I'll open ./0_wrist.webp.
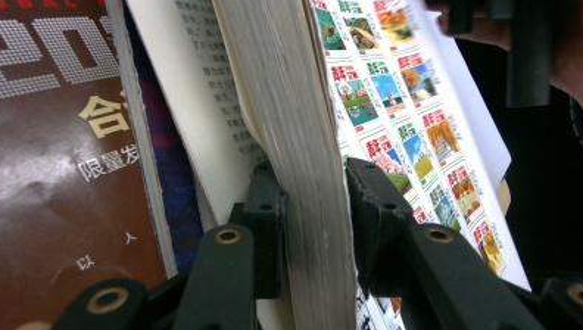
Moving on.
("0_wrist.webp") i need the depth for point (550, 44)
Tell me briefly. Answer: Maybe 0.214 meters.
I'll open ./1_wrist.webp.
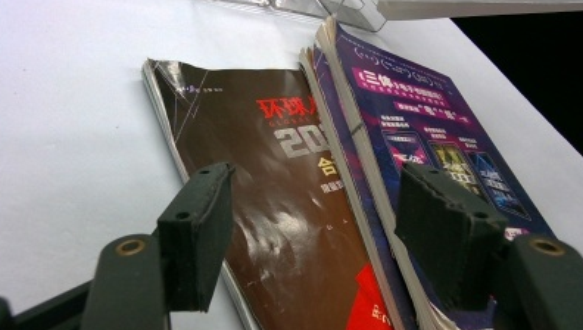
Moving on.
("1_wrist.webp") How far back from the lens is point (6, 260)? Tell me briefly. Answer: 0.119 meters, roughly.
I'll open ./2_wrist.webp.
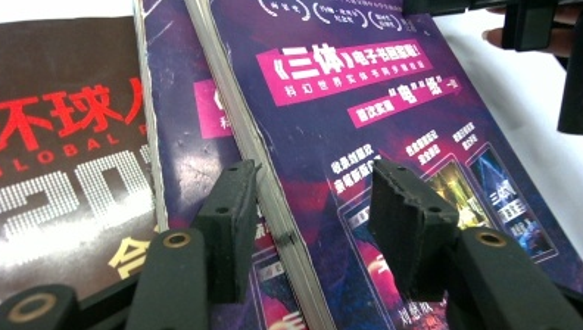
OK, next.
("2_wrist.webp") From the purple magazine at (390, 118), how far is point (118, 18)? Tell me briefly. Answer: approx 0.127 meters
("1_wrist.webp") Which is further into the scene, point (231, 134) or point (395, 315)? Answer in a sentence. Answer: The more distant is point (231, 134).
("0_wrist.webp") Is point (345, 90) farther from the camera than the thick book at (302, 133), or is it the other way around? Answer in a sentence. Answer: The farther one is point (345, 90).
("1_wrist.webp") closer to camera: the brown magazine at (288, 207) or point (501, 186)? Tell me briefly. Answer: Closer: the brown magazine at (288, 207)
